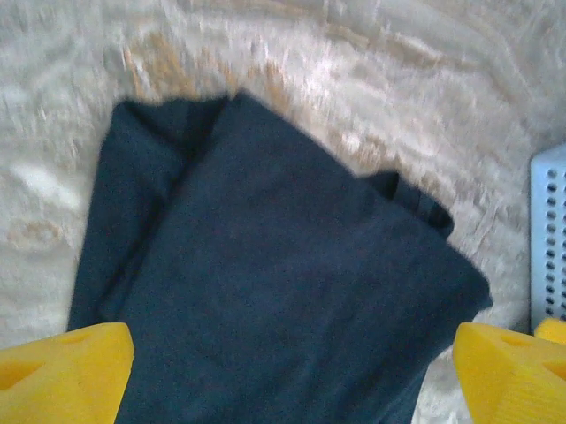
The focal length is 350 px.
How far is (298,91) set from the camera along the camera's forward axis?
0.736 feet

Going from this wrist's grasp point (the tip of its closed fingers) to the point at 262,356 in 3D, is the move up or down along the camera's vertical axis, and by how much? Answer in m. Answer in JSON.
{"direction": "down", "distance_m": 0.059}

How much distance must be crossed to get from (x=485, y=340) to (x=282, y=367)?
177mm

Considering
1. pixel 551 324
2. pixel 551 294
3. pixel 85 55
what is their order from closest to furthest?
1. pixel 85 55
2. pixel 551 324
3. pixel 551 294

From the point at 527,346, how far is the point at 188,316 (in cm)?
17.1

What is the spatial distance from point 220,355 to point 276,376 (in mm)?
43

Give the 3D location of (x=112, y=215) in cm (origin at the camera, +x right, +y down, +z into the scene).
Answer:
(-9.1, 0.1, 18.0)

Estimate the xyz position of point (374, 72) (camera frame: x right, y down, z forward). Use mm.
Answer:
(63, -101, 248)

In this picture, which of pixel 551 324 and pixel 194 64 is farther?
pixel 551 324

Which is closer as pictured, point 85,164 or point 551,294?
point 85,164

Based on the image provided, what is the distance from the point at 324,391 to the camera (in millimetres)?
245

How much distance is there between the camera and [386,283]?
247 millimetres

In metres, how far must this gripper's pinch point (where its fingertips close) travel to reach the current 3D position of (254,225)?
0.112

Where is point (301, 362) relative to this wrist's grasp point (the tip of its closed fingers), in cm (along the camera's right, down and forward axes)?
(0.8, 6.7, 14.3)

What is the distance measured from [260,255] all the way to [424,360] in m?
0.147

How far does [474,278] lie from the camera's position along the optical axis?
0.869 ft

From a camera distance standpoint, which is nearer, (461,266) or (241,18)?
(241,18)

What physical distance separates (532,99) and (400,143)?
0.176 metres

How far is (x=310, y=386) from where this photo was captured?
9.48 inches

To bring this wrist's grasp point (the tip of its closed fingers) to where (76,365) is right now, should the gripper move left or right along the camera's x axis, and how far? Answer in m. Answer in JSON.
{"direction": "left", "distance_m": 0.045}

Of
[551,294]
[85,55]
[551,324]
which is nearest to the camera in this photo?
[85,55]

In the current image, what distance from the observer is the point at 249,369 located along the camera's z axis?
225mm

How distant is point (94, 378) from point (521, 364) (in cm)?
9.0

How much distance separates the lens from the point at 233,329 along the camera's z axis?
0.213 meters

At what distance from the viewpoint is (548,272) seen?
0.369 meters

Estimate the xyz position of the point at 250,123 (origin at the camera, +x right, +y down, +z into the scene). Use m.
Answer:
(-0.020, -0.049, 0.191)

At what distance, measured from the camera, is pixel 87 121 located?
176 mm
